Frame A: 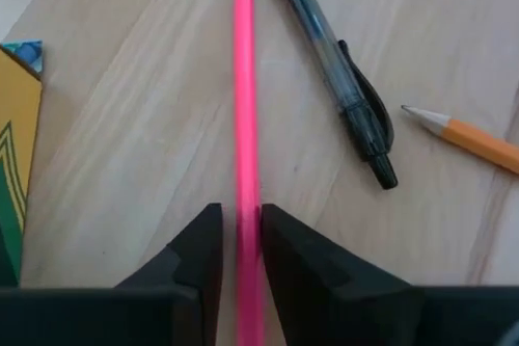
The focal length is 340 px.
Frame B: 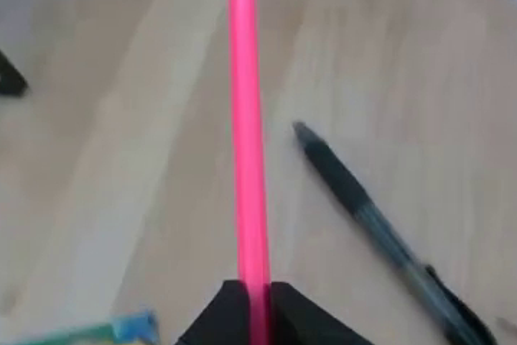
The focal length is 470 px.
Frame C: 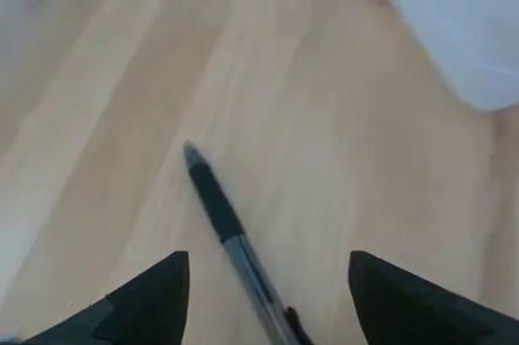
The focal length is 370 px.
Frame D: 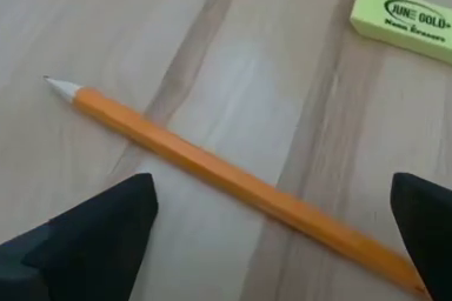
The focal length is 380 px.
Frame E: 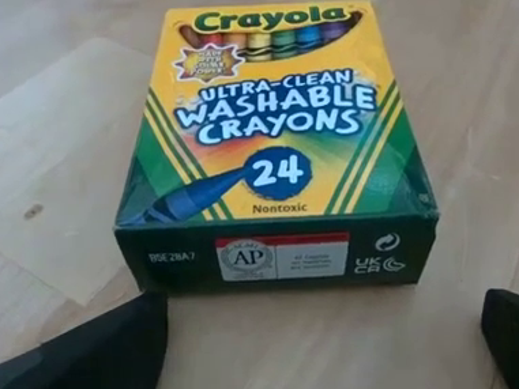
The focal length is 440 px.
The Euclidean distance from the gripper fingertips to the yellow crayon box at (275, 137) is 45mm.
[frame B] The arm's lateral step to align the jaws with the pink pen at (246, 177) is 3mm to the left.
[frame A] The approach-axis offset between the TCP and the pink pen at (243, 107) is 9mm.
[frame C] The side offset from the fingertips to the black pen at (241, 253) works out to 9mm to the left.
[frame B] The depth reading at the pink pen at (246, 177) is 113mm.
